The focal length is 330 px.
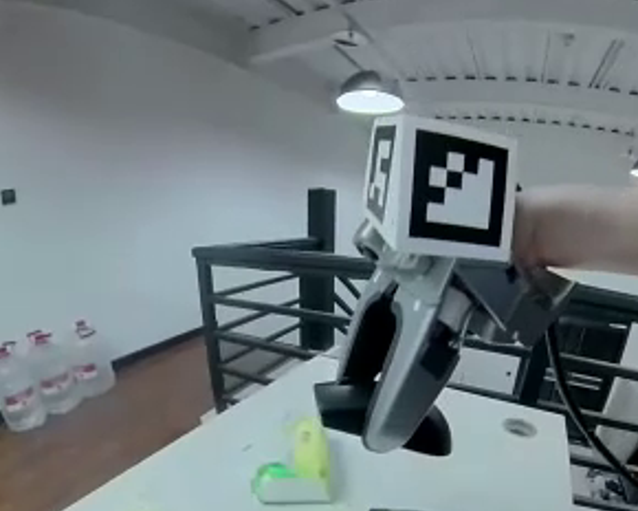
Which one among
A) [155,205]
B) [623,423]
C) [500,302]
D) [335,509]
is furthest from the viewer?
[155,205]

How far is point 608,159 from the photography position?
374.0cm

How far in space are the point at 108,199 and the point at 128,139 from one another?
1.676 feet

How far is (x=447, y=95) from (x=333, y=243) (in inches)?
124.29

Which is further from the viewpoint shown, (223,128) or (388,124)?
(223,128)

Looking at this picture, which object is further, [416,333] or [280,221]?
[280,221]

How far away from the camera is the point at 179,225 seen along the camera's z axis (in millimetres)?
2968

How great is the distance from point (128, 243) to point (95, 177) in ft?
1.84

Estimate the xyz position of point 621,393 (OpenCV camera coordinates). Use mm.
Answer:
(3788, 1463, 2924)

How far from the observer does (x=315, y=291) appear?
2483 millimetres

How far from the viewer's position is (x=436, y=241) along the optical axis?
156 millimetres

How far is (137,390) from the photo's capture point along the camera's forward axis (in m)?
2.15

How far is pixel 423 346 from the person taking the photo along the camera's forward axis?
167 millimetres

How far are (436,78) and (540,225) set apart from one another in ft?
16.63

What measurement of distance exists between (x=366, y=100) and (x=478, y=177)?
9.276 ft

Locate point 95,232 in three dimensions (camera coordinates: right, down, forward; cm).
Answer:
(-167.0, -25.1, 237.2)

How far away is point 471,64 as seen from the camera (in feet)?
12.41

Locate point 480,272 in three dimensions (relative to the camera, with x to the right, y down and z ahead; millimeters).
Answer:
(83, 5, 162)

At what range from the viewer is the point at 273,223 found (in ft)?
12.84

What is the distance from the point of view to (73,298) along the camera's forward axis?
2.19 meters

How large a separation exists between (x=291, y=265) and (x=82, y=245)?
1.88 metres

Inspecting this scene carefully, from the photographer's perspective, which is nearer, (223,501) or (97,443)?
(223,501)

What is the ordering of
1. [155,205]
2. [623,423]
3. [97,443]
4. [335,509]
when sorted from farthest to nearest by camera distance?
[155,205]
[97,443]
[623,423]
[335,509]
